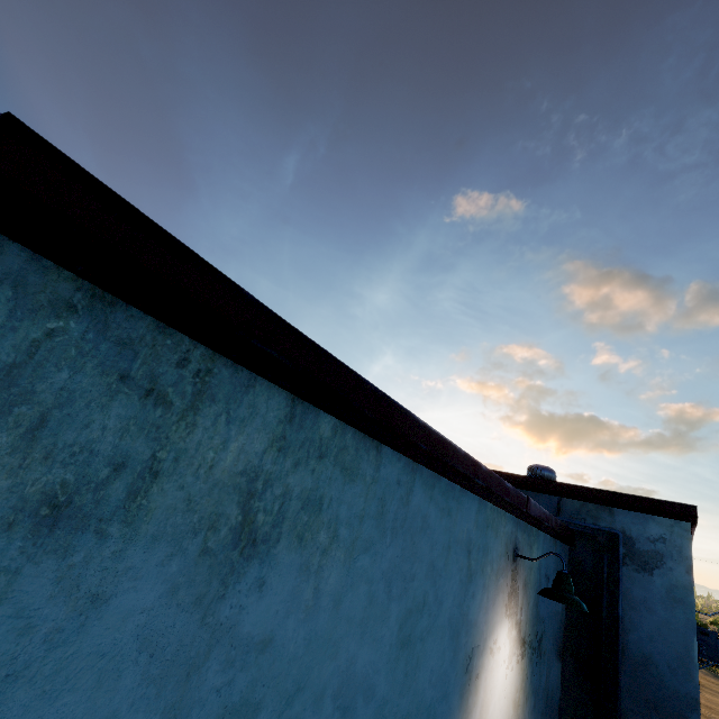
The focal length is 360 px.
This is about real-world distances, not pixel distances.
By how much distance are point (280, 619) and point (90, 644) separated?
0.79 m

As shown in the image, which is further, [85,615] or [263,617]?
[263,617]

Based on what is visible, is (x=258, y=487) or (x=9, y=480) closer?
(x=9, y=480)

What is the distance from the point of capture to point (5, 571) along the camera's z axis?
39.0 inches

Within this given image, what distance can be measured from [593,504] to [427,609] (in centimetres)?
525

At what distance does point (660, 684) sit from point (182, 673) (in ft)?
22.8

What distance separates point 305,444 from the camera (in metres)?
1.81

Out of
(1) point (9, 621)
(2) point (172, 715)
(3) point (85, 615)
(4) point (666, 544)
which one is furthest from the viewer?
(4) point (666, 544)

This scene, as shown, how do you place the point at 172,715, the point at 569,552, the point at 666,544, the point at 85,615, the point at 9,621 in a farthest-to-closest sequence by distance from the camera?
the point at 569,552 → the point at 666,544 → the point at 172,715 → the point at 85,615 → the point at 9,621

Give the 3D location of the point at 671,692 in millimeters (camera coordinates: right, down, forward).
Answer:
(4265, 4557, 4918)

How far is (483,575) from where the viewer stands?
3.46 m

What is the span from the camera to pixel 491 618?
3.57 meters

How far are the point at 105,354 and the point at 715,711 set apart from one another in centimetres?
2620

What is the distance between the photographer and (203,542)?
1411 mm

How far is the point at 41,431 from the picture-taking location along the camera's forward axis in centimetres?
105

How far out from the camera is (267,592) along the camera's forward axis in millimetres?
1626

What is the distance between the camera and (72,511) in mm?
1104

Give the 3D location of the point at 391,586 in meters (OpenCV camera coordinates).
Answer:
(0.21, 1.48, 2.33)

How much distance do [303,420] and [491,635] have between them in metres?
3.39

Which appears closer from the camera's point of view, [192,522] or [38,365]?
[38,365]

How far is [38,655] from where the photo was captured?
104cm

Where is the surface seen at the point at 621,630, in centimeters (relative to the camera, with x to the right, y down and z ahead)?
(398, 412, 546)

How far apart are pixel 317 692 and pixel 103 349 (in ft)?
6.40
